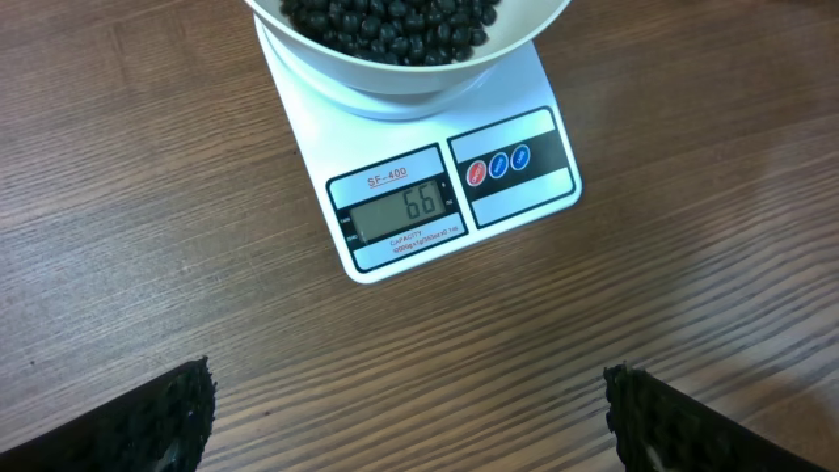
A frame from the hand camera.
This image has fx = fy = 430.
Input: How much left-right adjustment before the fingers are lined up with the display at (412, 205)?
Output: Roughly 0.4cm left.
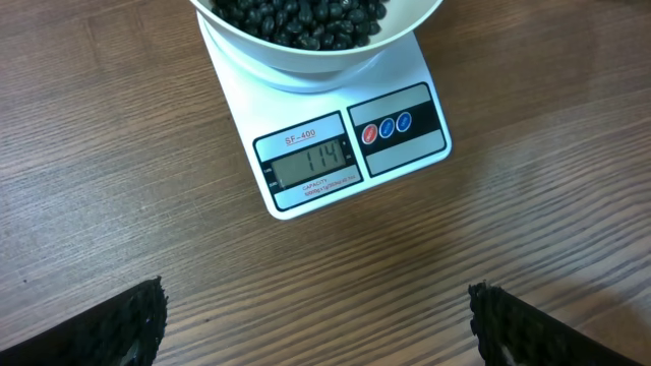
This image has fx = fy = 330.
Input: How much left-right adjustment before the fingers are lined up with the display at (315, 161)?
Output: Roughly 0.7cm left.
